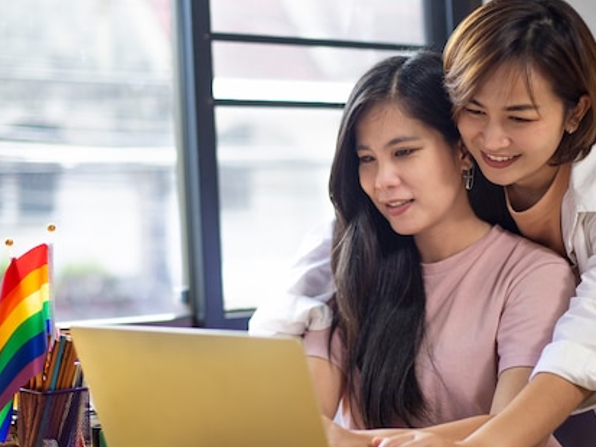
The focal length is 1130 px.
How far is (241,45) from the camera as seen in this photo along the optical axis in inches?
124

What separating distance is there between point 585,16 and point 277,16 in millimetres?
1017

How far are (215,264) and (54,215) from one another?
438mm

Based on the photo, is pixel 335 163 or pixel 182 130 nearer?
pixel 335 163

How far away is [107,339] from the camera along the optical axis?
3.85 feet

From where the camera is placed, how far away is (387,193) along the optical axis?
1759mm

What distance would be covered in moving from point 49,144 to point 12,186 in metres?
0.15

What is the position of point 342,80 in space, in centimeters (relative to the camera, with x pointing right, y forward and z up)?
(13, 335, 43)

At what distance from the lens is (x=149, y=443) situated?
3.84 ft

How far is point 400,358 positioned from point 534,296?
0.23 metres

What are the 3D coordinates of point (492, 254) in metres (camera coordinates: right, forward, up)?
(0.31, 1.78, -0.05)

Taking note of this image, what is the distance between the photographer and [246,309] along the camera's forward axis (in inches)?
124

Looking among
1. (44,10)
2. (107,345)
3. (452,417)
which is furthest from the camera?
(44,10)

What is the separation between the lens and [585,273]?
160 cm

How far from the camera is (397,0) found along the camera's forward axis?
3.47m

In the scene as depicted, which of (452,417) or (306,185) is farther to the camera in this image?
(306,185)

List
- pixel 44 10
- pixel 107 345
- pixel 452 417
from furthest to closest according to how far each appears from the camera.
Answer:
pixel 44 10 > pixel 452 417 > pixel 107 345

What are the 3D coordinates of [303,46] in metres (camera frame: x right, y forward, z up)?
(0.02, 3.28, 0.51)

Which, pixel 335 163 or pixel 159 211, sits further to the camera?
pixel 159 211

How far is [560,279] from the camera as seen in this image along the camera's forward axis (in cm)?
167

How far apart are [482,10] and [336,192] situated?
1.23ft

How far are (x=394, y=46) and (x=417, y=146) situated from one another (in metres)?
1.74

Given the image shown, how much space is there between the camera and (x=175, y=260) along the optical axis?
10.1 feet
